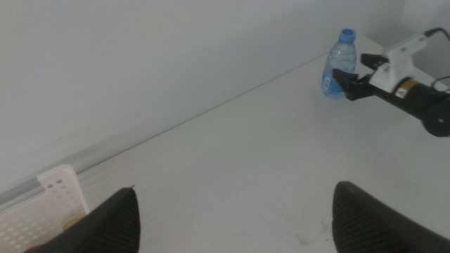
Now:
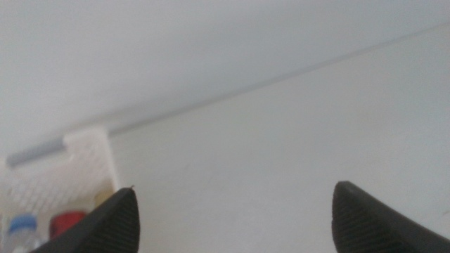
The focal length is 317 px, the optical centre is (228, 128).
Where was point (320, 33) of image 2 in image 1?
[244, 64]
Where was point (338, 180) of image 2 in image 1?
[273, 179]
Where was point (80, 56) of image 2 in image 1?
[45, 108]
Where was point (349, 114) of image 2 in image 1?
[277, 125]
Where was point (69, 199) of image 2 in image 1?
[47, 232]
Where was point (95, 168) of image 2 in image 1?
[67, 199]
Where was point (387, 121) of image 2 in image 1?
[307, 127]
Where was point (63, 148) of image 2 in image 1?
[36, 186]
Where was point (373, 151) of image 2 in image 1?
[299, 152]
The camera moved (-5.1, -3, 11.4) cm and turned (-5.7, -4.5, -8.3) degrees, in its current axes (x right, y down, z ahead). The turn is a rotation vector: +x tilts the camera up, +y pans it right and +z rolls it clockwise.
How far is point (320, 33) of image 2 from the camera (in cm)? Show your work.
Match in image 1: (244, 64)
Lens distortion: small
With the camera's turn undone = (244, 64) rotated by (5.7, 4.5, 8.3) degrees = (282, 35)
Shift in x = 282 - 320 = -38 px
Pixels from centre = 282 - 228 = 54 px
Depth = (focal length × move right - pixels from centre × move ahead) / shift = (317 × (-5.1) - 54 × 11.4) / (-38) = (-1616.7 - 615.6) / (-38) = -2232.3 / (-38) = 58.7 cm
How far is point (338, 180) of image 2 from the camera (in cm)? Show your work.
Match in image 1: (273, 179)
Lens distortion: small
With the camera's turn undone = (273, 179) rotated by (5.7, 4.5, 8.3) degrees = (292, 155)
Shift in x = 292 - 338 = -46 px
Pixels from centre = 292 - 228 = 64 px
Depth = (focal length × move right - pixels from centre × move ahead) / shift = (317 × (-5.1) - 64 × 11.4) / (-46) = (-1616.7 - 729.6) / (-46) = -2346.3 / (-46) = 51.0 cm
